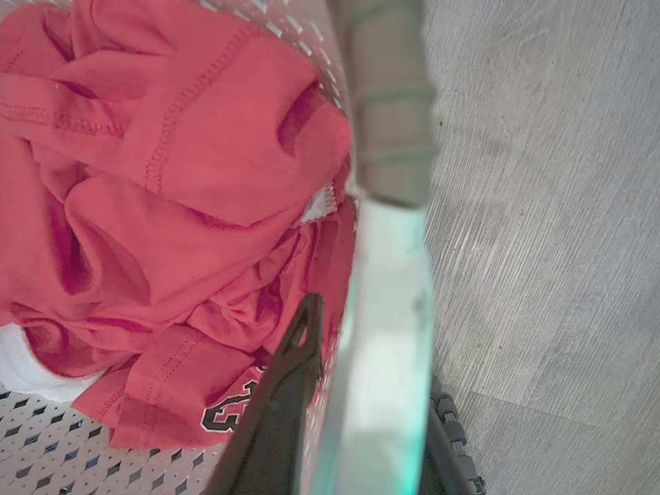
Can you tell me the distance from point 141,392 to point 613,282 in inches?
19.01

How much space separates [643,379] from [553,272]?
181 millimetres

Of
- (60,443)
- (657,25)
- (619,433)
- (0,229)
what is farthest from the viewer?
(60,443)

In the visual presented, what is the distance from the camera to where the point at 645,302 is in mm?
385

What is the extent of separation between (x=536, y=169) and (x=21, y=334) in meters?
0.469

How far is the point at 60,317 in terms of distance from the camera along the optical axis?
0.170 m

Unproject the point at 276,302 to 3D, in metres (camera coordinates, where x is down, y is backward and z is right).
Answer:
(0.030, -0.182, -0.029)

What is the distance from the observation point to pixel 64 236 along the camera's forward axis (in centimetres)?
14.7

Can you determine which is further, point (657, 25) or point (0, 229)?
point (657, 25)

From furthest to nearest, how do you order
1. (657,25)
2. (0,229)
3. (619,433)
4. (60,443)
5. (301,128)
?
(60,443), (619,433), (657,25), (0,229), (301,128)

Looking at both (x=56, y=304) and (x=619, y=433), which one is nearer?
(x=56, y=304)

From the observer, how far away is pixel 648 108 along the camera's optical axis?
0.353 meters

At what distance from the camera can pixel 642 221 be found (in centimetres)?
37.3

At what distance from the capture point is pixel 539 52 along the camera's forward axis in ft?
1.166

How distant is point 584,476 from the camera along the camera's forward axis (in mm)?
431

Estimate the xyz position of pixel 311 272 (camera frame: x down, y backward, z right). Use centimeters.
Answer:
(1.3, -18.1, -1.0)

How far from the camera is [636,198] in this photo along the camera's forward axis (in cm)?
37.0

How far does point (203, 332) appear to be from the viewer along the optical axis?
170 millimetres

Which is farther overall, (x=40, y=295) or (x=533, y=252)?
(x=533, y=252)

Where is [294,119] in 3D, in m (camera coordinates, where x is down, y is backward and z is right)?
(-0.047, -0.124, -0.013)

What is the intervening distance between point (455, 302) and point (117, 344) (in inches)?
14.18

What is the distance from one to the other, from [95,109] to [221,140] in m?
0.055
